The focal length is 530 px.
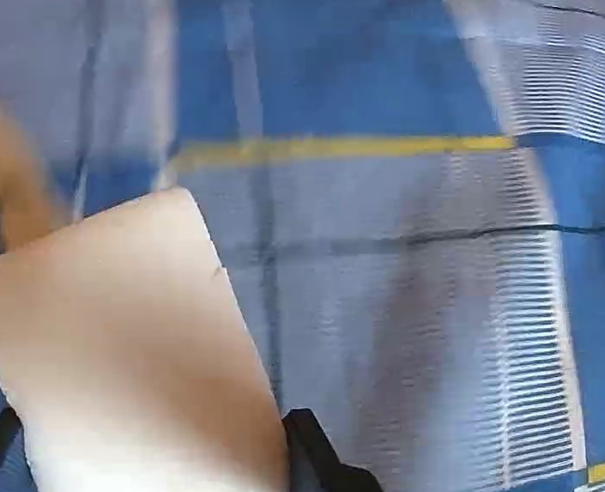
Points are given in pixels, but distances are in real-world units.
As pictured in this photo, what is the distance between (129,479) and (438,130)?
0.739ft

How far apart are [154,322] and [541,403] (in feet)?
0.606

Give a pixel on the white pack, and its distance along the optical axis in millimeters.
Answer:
(132,364), 108 millimeters

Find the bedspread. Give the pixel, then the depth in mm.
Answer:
(467,278), 234 mm

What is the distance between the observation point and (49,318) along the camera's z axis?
0.108m

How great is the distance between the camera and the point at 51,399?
0.336 ft

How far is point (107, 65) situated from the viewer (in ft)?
0.857

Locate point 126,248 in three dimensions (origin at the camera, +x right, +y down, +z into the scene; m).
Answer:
(-0.040, 0.000, 0.116)

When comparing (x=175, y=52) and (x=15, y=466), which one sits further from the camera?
(x=175, y=52)

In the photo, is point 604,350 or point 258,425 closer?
point 258,425

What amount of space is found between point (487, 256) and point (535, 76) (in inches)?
5.18

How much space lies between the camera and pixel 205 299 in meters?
0.117

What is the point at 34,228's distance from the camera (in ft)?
0.616

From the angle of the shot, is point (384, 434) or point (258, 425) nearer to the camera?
point (258, 425)

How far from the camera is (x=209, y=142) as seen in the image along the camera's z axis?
0.247 m

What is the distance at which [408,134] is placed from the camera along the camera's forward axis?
262mm

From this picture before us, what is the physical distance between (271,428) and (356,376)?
0.344 feet

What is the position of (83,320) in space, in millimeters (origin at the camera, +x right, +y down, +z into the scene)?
(-48, 17, 110)

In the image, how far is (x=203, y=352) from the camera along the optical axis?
4.43 inches
